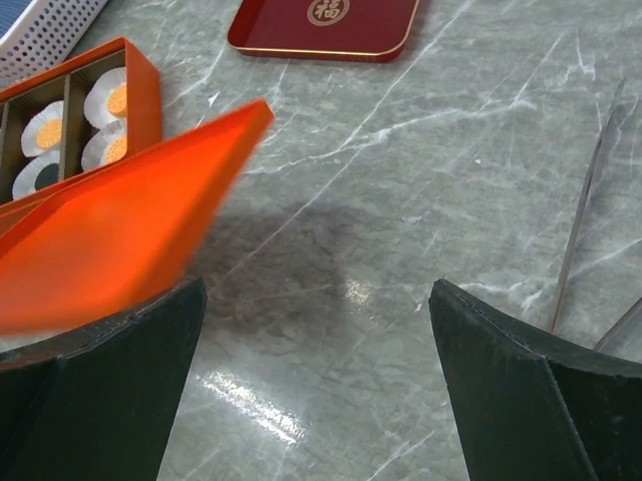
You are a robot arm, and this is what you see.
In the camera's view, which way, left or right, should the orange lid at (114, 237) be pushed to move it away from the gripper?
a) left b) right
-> a
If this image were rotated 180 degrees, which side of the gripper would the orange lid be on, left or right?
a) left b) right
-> b
